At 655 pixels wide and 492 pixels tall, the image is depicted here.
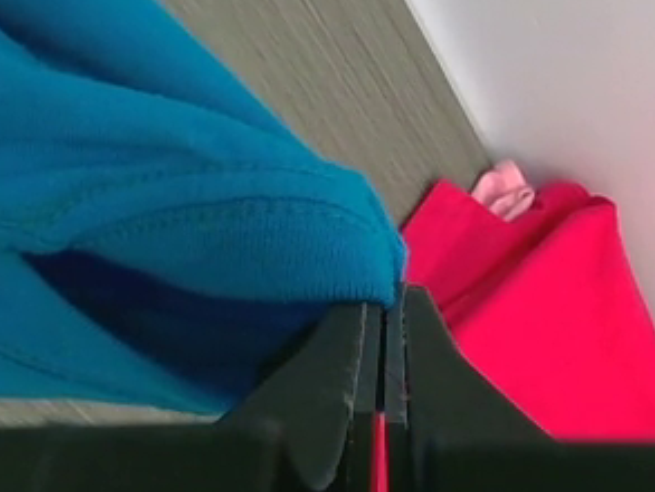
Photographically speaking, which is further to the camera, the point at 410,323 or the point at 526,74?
the point at 526,74

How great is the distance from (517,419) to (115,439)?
0.060 meters

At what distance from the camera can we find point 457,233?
0.469 m

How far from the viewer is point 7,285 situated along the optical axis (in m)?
0.159

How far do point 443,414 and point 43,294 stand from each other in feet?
0.303

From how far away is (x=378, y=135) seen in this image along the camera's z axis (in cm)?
45.3

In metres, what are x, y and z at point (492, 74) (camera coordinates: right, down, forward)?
(0.094, -0.096, 0.485)

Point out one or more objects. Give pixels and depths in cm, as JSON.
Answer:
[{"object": "folded crimson t-shirt", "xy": [542, 309], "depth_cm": 45.5}]

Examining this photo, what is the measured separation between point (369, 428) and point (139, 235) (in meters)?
0.068

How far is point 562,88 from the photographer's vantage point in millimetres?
463

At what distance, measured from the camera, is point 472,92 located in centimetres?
49.7

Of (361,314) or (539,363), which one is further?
(539,363)

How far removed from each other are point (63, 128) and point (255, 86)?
0.254m

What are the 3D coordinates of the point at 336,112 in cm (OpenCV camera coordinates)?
(0.5, -6.6, 43.4)

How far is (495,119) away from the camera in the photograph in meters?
0.507

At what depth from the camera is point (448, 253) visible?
46.3cm

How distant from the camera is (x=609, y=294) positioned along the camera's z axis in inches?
19.06

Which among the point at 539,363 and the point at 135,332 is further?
the point at 539,363
